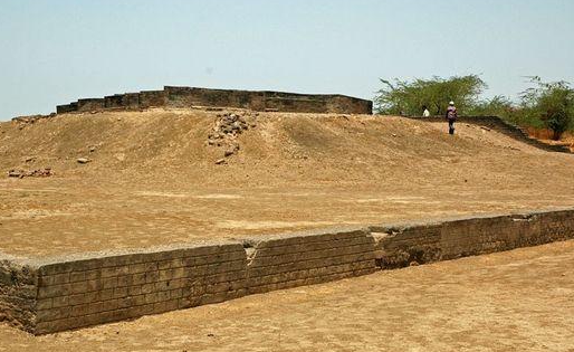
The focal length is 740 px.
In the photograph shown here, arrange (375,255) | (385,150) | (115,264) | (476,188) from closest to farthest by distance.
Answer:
(115,264), (375,255), (476,188), (385,150)

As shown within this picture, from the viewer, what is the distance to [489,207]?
591 inches

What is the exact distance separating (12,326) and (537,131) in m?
42.5

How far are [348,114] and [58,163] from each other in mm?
11377

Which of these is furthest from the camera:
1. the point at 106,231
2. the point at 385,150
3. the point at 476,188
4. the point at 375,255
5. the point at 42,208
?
the point at 385,150

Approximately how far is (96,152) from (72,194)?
7806mm

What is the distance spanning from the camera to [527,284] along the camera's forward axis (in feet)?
25.2

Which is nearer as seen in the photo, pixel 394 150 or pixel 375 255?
pixel 375 255

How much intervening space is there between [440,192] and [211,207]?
720cm

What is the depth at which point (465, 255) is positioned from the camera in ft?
31.7

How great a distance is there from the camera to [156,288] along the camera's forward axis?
20.0 ft

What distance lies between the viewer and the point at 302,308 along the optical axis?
6.48 m

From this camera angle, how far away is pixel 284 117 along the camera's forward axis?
26.0 metres

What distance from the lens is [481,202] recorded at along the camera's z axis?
16.1 meters

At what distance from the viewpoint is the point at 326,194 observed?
17848 millimetres

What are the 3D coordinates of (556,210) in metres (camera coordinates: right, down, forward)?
(4.14, 0.53, 11.42)

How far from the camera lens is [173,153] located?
909 inches

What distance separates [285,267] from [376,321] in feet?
5.02

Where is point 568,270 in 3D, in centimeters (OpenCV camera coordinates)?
(323, 109, 851)

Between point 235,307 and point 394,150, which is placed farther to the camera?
point 394,150

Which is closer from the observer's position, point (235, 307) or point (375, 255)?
point (235, 307)

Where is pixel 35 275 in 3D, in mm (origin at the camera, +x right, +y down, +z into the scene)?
(-1795, 709, 5234)

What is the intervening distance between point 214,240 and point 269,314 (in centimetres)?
96
